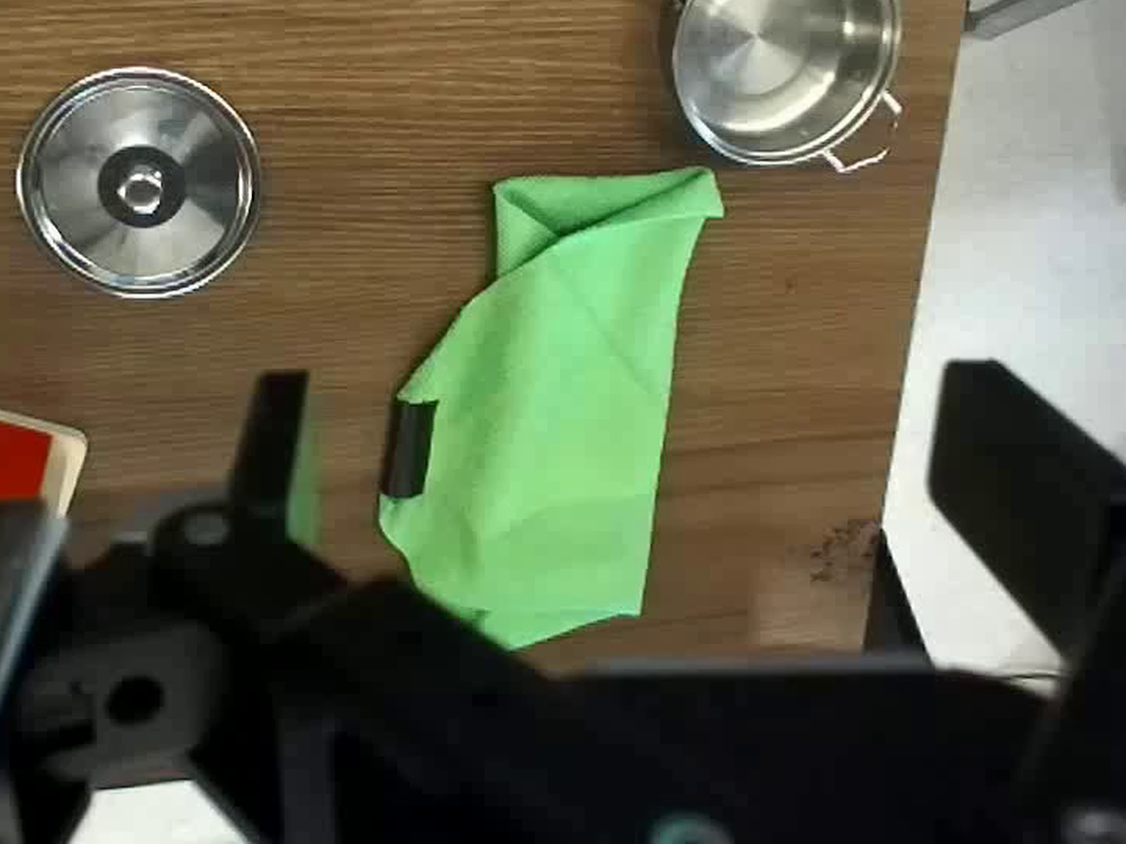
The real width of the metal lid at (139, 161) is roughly 0.093 metres.
